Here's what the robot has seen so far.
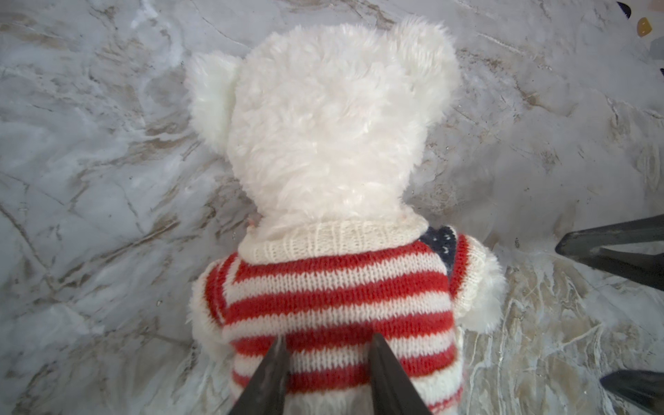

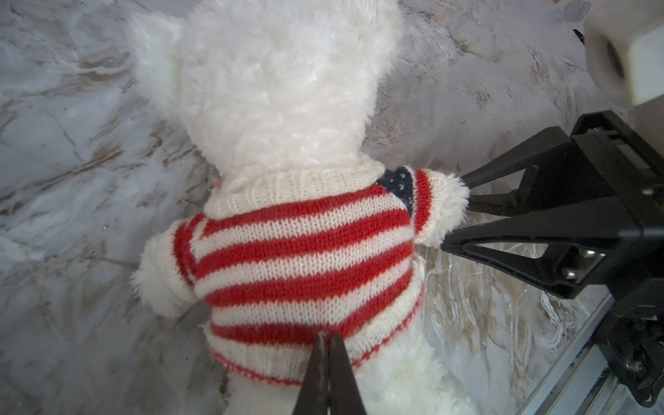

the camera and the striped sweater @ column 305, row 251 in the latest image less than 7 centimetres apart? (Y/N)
N
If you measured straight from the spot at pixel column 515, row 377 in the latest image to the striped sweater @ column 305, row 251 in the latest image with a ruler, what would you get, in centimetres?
25.0 centimetres
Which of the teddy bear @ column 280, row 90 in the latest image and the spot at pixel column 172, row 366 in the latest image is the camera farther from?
The spot at pixel column 172, row 366 in the latest image
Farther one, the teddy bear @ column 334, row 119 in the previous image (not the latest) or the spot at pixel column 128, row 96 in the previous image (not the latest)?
The spot at pixel column 128, row 96 in the previous image (not the latest)
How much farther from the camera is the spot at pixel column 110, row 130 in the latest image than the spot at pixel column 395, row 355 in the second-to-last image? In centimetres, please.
8.0 centimetres
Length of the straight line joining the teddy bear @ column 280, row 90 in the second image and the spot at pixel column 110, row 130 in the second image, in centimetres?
15.3 centimetres
